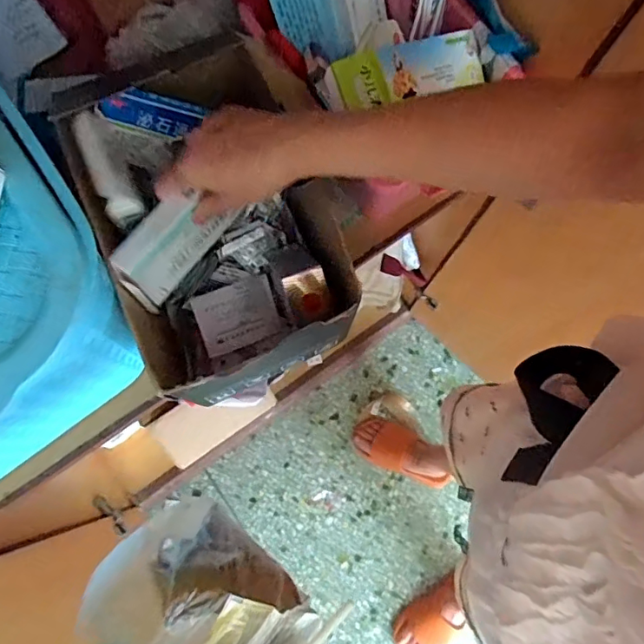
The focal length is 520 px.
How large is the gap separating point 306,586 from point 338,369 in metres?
0.499

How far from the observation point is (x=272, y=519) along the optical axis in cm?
120.4

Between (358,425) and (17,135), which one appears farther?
(358,425)

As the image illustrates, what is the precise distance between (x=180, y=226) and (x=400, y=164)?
0.200 meters

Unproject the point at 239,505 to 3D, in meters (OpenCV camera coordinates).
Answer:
(-0.192, 0.429, 1.215)

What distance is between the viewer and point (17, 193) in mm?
367

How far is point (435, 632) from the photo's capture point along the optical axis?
1129 mm

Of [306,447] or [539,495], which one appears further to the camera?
[306,447]

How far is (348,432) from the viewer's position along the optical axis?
4.136ft

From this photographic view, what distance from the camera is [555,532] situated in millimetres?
278

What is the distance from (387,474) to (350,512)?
12.5 centimetres

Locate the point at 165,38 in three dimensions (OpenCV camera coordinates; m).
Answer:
(-0.166, -0.299, 0.550)

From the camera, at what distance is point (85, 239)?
36.4 centimetres

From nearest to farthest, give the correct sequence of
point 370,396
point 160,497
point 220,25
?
point 220,25
point 160,497
point 370,396

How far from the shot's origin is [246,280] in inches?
21.49

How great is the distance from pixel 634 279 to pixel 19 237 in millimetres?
588

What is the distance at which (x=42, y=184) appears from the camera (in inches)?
14.38

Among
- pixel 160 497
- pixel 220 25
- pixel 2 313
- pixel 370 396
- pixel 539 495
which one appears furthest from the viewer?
pixel 370 396

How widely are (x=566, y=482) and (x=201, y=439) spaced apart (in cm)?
83.2

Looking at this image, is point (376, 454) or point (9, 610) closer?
point (9, 610)

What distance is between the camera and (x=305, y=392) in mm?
1278

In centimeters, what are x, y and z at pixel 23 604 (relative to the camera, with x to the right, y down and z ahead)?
(-33.9, 32.0, 58.9)

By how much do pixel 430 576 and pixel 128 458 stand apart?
0.733 meters
